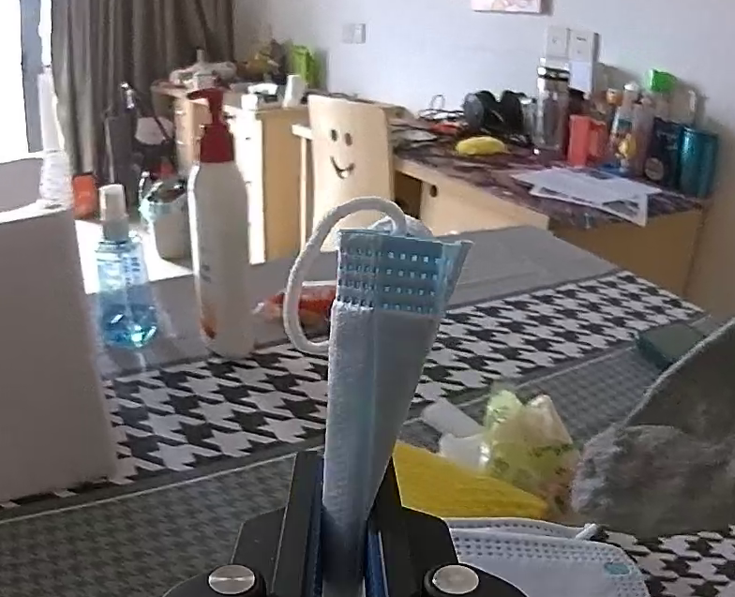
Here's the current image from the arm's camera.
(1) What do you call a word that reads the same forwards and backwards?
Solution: A palindrome
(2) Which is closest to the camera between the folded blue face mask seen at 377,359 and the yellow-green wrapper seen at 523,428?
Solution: the folded blue face mask
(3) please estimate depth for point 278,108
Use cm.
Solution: around 181cm
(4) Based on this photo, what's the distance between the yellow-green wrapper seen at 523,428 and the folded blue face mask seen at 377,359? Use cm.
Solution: around 23cm
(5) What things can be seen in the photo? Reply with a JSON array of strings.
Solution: ["face masks", "gripper", "spray bottle", "pump bottle", "patterned tablecloth", "yellow-green plastic wrapper", "chair with a smiley face", "desk", "papers", "curtain"]
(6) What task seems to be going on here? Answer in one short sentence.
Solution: A gripper is picking up or moving a folded face mask over a cluttered table.
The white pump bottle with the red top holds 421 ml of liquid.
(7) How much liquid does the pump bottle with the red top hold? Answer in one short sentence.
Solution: The pump bottle holds 421 ml of liquid.
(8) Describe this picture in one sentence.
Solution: A black gripper holds a light blue face mask above a table with a houndstooth pattern, with bottles nearby and a cluttered desk and a smiley-faced chair in the background.
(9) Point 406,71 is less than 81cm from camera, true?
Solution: no
